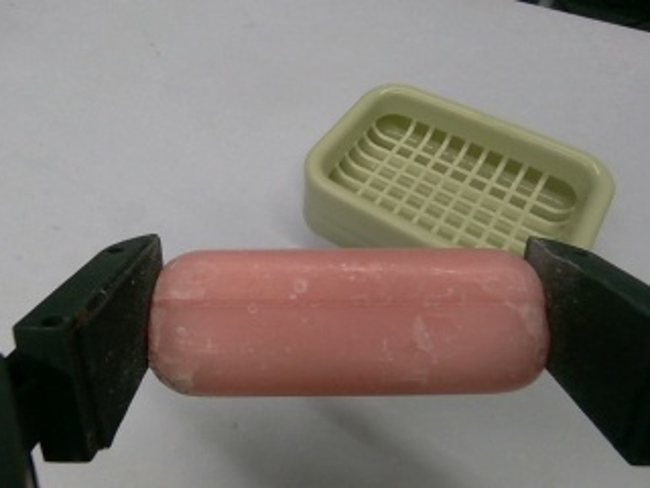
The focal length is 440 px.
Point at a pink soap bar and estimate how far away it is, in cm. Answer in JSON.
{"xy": [346, 322], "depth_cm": 8.1}
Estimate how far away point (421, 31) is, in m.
0.313
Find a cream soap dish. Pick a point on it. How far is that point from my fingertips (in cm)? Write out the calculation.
Where the fingertips would meet: at (338, 269), depth ≈ 11.2 cm
Cream soap dish: at (458, 173), depth ≈ 21.7 cm
Forward = object depth - fingertip depth = 21.7 - 11.2 = 10.5 cm
Right of the fingertips ≈ 6.7 cm
Down from the fingertips ≈ -4.1 cm
Total distance = √(forward² + right² + down²) = √(10.5² + 6.7² + (-4.1)²) = 13.1 cm
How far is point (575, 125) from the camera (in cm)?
25.3
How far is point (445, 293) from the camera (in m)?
0.083
